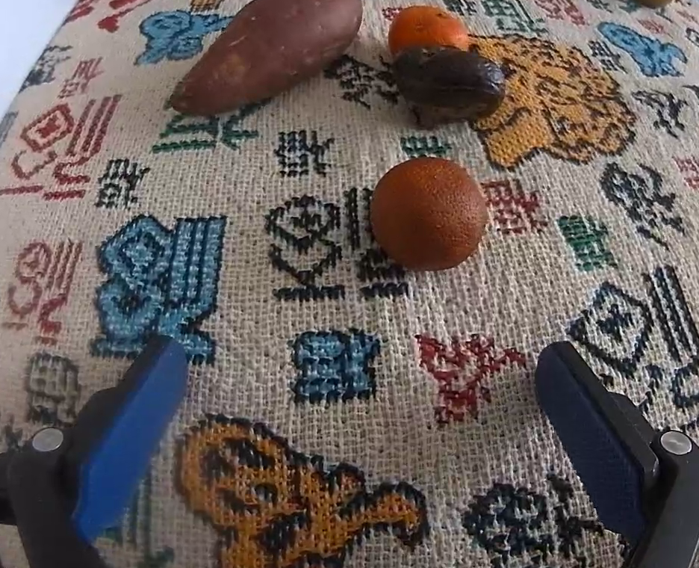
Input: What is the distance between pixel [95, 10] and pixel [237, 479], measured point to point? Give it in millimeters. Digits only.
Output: 284
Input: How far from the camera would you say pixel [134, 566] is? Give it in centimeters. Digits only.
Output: 9.1
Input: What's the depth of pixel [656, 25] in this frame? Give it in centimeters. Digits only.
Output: 21.6
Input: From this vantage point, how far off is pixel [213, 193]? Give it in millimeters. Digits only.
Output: 147
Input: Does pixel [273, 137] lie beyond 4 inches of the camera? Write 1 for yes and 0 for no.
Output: 1
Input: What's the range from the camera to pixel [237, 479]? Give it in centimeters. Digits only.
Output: 10.4
